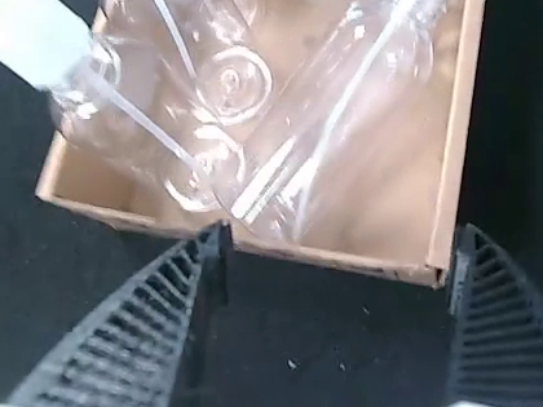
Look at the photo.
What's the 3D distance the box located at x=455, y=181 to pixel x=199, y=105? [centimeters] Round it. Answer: 14 centimeters
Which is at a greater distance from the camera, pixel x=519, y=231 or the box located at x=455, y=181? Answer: pixel x=519, y=231
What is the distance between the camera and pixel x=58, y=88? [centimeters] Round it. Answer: 17 centimeters
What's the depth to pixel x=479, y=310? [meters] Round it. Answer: 0.11 meters
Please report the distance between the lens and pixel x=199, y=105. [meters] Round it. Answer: 0.27 meters
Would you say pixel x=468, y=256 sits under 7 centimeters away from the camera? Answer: no
